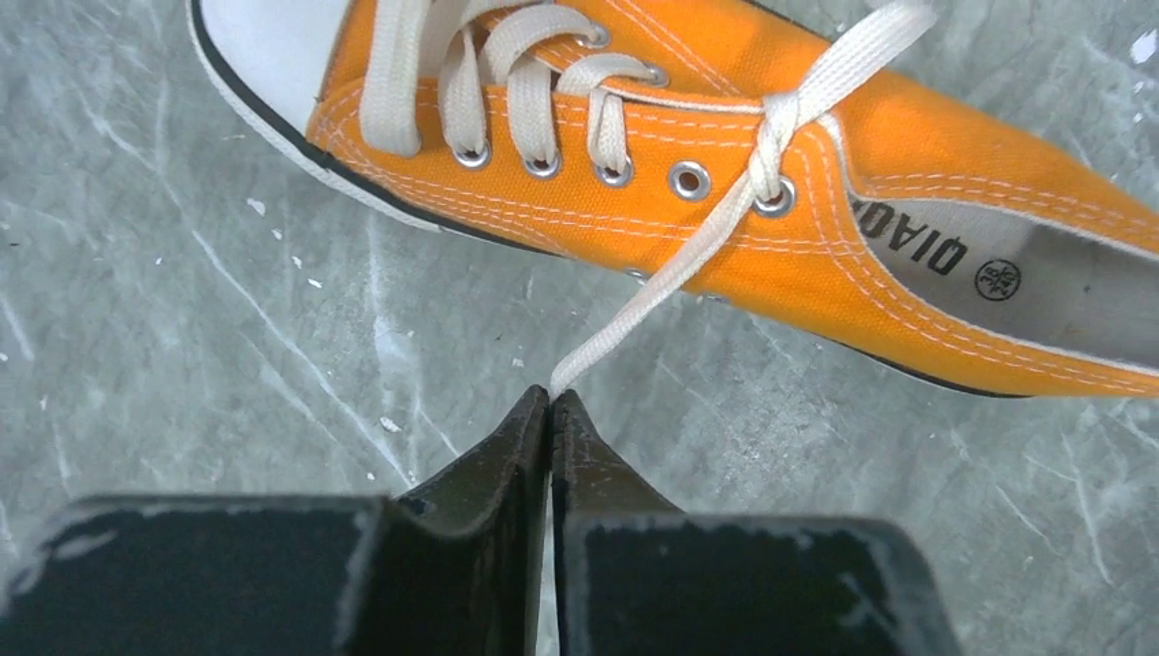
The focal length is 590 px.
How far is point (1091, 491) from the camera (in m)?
0.182
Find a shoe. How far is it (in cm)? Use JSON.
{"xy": [686, 146], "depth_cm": 12.0}
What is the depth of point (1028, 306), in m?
0.153
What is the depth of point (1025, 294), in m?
0.153
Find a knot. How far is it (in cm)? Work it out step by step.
Location: (782, 103)
Endpoints: (761, 198), (786, 93)
Span in the image = √((786 − 761)² + (198 − 93)²) = 108 px
True span ≈ 2.0 cm
Depth = focal length × true span ÷ span in the image = 590 × 2.0 ÷ 108 = 10.9 cm
